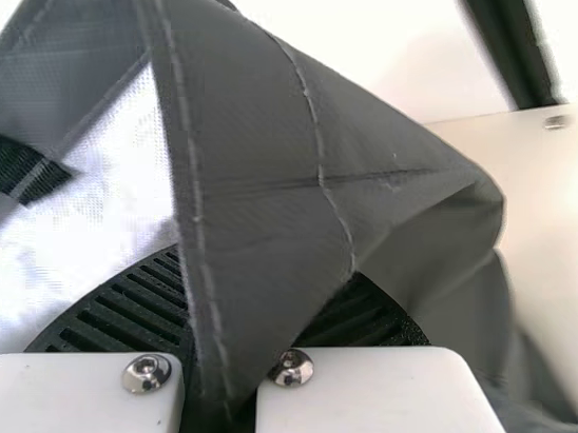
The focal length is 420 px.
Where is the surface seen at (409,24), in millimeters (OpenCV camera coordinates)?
(98, -157, 339)

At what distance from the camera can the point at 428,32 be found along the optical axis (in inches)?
13.48

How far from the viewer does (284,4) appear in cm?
34.8

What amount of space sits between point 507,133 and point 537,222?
98 mm

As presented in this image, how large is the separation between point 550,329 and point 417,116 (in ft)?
0.82

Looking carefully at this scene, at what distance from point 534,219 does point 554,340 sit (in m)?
0.10

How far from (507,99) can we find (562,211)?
11.8 cm

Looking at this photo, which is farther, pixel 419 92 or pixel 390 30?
pixel 419 92

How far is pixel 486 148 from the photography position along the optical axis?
42.1 cm

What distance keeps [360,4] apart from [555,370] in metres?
0.32

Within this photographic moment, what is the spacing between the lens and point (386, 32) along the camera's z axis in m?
0.35

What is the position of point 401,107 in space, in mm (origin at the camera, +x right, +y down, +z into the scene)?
(123, -119, 458)

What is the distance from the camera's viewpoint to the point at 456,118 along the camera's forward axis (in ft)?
1.49

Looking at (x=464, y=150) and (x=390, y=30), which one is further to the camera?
(x=464, y=150)

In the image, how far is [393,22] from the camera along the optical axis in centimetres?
34.0

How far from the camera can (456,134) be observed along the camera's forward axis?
0.45 meters

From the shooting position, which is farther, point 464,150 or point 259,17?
point 464,150

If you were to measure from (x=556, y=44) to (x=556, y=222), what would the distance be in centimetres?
14.4

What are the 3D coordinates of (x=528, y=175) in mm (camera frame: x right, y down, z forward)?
(221, -38, 387)

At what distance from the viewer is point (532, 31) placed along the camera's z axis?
0.32 m

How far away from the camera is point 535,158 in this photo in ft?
1.28
